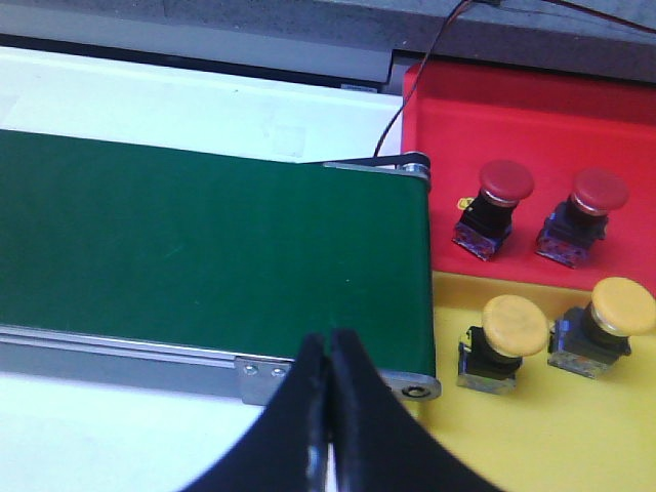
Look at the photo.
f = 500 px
Operator: The round yellow mushroom-cap push button at (x=516, y=327): how wide?
Robot: 37 mm
Operator: Say which is nearer to the lens: the yellow tray at (x=570, y=433) or the red tray at (x=473, y=115).
Robot: The yellow tray
Operator: Along the viewing direction, how far away is the round yellow mushroom-cap push button at (x=516, y=327)?
Robot: 290 mm
